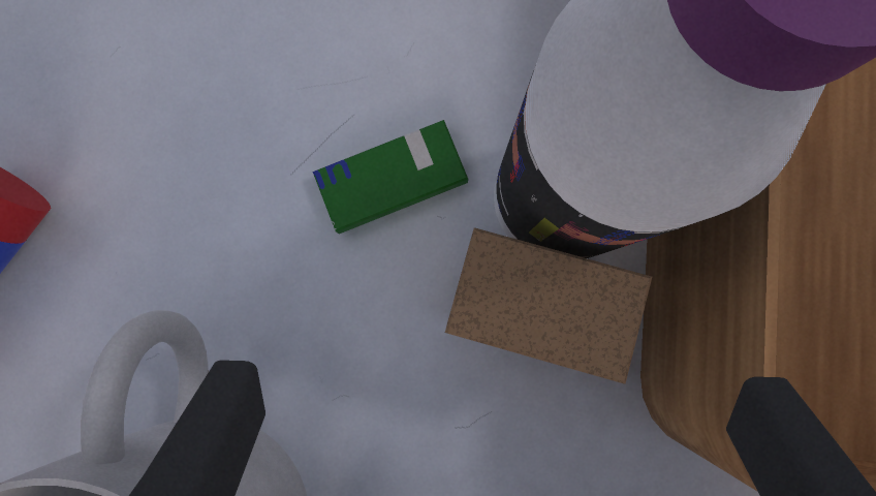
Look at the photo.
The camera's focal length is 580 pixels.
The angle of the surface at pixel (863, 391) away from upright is 90 degrees.
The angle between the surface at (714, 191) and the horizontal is 68 degrees.
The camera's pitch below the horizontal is 84 degrees.
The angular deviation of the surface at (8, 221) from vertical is 17 degrees.
